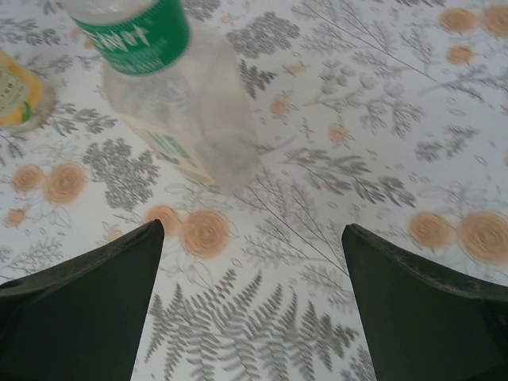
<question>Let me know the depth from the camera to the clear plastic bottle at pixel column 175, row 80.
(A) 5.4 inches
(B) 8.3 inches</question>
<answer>A</answer>
